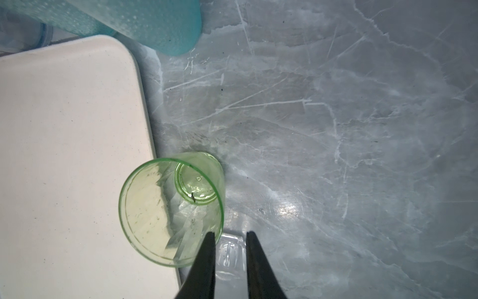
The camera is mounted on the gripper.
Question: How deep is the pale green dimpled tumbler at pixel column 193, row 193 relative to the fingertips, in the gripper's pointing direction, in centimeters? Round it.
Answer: 8

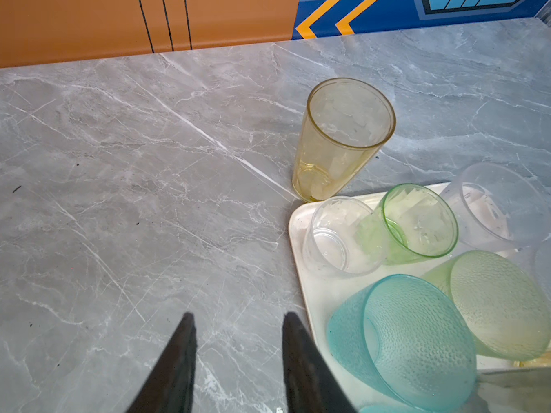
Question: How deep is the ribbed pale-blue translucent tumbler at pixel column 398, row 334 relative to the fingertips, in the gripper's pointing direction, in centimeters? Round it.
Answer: 6

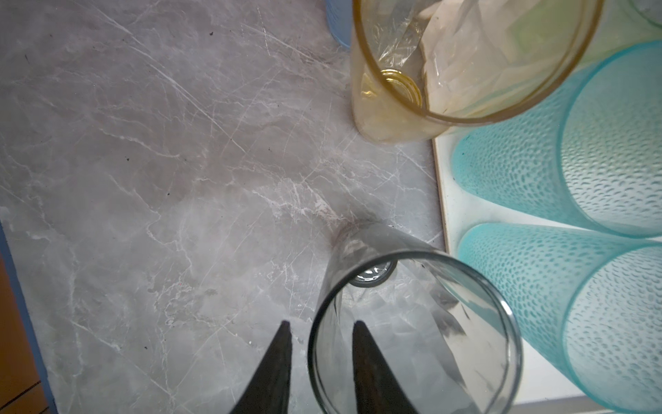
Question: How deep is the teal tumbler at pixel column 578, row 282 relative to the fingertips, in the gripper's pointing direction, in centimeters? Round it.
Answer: 2

